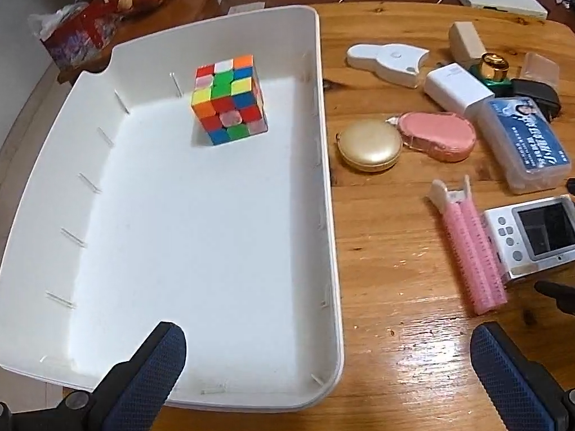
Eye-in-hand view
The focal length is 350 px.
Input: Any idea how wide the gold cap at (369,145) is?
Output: 5.3 centimeters
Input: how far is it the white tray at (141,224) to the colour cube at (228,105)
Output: 12.7 centimeters
